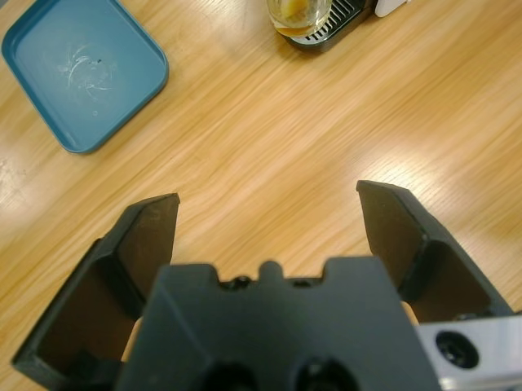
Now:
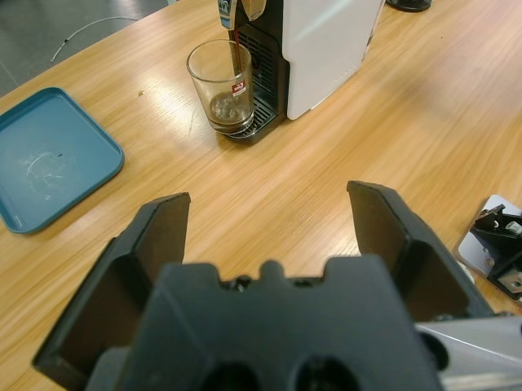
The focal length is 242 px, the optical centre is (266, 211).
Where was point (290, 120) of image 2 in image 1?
[377, 18]
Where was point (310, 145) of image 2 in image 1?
[399, 57]
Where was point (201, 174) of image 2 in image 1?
[256, 93]
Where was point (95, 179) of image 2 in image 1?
[140, 93]
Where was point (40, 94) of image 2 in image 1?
out of view
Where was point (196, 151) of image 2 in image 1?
[250, 59]
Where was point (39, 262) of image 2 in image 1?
[100, 183]
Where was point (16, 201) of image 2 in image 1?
[65, 116]
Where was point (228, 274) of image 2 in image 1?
[284, 214]
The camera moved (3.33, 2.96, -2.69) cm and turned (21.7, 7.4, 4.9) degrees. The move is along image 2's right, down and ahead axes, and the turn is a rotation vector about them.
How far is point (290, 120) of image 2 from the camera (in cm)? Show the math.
Same point in image 1: (377, 18)
Lens distortion: small
Without the rotation = (377, 18) rotated by (-21.7, -7.4, -4.9) degrees = (315, 137)
Disparity in x = 315 − 290 = 25 px
Pixels from centre = 315 − 266 = 49 px
Depth = (focal length × move right − pixels from centre × move ahead) ÷ disparity = (242 × 3.33 − 49 × (-2.69)) ÷ 25 = (805.86 − (-131.81)) ÷ 25 = 937.67 ÷ 25 = 37.5 cm
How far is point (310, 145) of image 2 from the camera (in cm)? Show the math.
Same point in image 1: (399, 57)
Lens distortion: small
Without the rotation = (399, 57) rotated by (-21.7, -7.4, -4.9) degrees = (338, 162)
Disparity in x = 338 − 310 = 28 px
Pixels from centre = 338 − 266 = 72 px
Depth = (focal length × move right − pixels from centre × move ahead) ÷ disparity = (242 × 3.33 − 72 × (-2.69)) ÷ 28 = (805.86 − (-193.68)) ÷ 28 = 999.54 ÷ 28 = 35.7 cm
